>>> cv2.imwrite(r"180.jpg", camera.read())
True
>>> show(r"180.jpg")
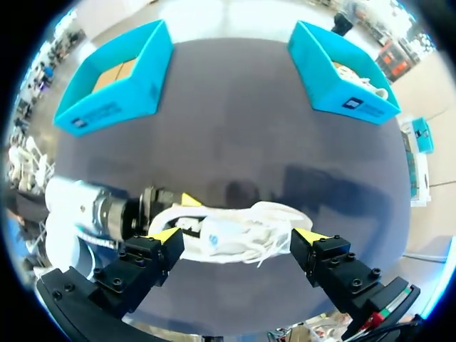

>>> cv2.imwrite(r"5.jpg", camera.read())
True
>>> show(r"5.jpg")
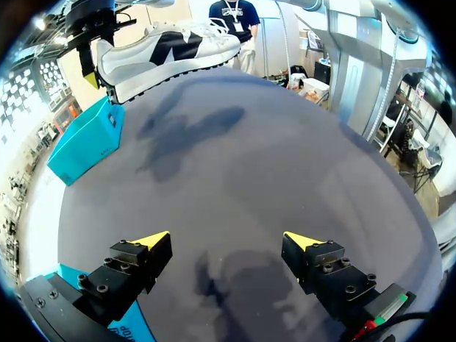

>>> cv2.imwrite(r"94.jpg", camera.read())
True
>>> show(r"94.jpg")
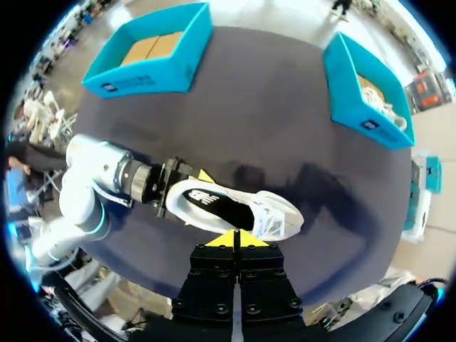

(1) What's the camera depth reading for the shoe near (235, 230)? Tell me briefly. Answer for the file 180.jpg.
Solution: I'd estimate 0.205 m.
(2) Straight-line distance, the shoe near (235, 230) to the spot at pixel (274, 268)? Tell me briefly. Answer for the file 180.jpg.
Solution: That's roughly 0.175 m.
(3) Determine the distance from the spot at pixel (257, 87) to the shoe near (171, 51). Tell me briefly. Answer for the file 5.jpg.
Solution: 0.429 m or so.
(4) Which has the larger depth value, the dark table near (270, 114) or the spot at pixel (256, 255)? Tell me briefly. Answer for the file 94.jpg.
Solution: The dark table near (270, 114) is deeper.
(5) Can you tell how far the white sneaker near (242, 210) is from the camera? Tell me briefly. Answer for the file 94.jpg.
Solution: Estimated at 0.304 m.
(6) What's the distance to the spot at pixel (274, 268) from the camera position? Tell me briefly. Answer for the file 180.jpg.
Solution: Around 0.286 m.
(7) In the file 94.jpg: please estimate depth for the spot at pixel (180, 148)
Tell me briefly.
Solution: The depth is 0.342 m.
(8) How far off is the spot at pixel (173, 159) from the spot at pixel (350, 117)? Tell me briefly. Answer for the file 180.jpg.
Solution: Best guess: 0.528 m.
